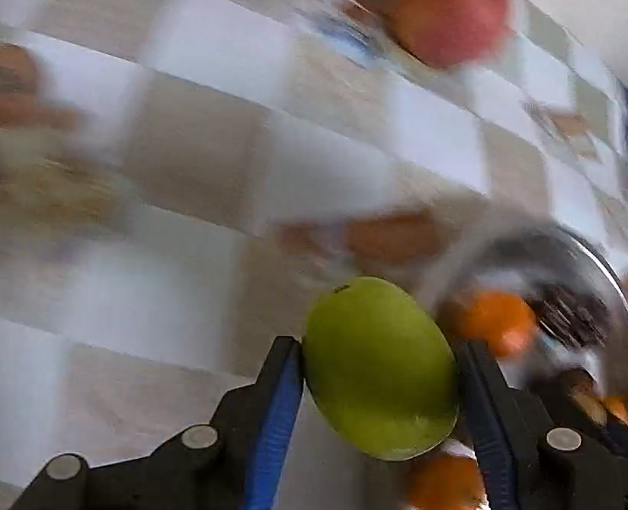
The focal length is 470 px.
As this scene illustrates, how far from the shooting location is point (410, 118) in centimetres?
25.5

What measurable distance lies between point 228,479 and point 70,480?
0.028 meters

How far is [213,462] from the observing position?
0.075m

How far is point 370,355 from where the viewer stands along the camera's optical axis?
10.9cm

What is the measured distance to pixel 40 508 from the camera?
0.059 meters

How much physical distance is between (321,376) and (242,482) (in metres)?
0.045

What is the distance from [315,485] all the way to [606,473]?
149mm

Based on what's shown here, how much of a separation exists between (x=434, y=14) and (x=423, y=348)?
0.702ft

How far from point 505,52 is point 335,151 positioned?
0.212 metres

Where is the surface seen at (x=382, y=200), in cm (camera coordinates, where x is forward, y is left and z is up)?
(23.1, -3.4, 2.7)

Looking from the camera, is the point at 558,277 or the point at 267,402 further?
the point at 558,277

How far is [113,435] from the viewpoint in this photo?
15.8 centimetres

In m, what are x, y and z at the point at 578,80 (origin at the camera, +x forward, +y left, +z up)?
(0.368, -0.247, 0.164)

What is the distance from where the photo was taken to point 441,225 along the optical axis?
0.797 feet

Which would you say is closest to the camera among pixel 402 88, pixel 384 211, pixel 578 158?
pixel 384 211

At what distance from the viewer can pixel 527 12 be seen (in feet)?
1.163

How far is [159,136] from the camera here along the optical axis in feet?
0.630

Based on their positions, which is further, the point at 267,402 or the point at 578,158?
the point at 578,158

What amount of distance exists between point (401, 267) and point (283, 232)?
2.48 inches

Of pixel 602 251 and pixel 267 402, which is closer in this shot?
pixel 267 402

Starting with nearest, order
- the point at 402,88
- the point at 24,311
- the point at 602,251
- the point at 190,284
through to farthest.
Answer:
the point at 24,311
the point at 190,284
the point at 402,88
the point at 602,251

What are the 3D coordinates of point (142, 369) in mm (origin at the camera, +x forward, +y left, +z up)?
(170, 67, -45)

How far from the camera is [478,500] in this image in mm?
182
